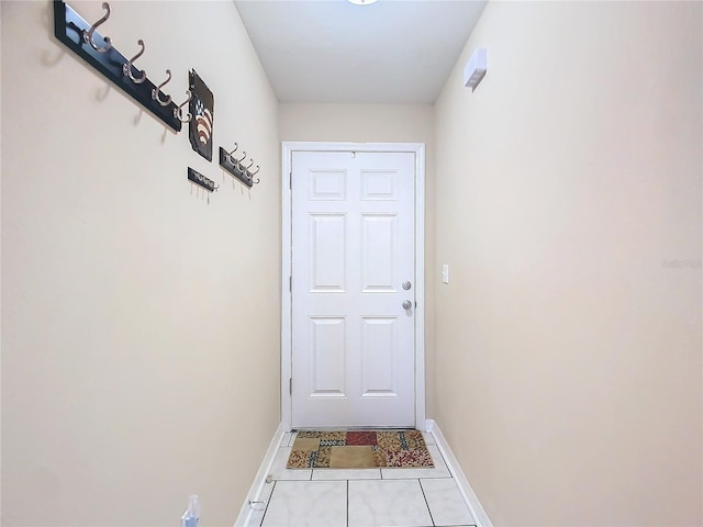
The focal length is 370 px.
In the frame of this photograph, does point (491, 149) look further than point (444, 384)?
No

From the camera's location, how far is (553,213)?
3.62 feet

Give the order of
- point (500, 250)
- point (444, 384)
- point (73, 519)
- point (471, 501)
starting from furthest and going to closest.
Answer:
point (444, 384), point (471, 501), point (500, 250), point (73, 519)

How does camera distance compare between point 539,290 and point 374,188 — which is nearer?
point 539,290

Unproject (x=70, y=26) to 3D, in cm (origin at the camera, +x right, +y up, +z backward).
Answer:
(-48, 40, -63)

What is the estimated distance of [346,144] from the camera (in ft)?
8.55

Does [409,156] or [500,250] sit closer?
[500,250]

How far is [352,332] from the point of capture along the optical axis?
2658mm

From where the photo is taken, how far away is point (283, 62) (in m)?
2.07

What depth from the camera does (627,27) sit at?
802mm

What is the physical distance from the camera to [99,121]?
727 millimetres

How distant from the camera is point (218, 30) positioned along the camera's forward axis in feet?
4.58

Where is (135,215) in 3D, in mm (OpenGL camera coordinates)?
(-492, 109, -839)

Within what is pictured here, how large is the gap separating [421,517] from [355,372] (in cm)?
105

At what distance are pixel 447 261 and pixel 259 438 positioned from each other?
58.6 inches

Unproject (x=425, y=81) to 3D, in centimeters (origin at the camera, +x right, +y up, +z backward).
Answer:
(46, 114, -230)

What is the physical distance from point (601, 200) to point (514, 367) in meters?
0.71

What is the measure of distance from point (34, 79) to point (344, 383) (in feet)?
7.95

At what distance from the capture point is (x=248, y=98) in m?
1.82

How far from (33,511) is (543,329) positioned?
4.12 feet

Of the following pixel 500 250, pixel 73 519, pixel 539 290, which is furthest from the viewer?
pixel 500 250

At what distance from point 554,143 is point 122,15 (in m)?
1.15

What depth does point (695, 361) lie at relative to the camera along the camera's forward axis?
0.66m
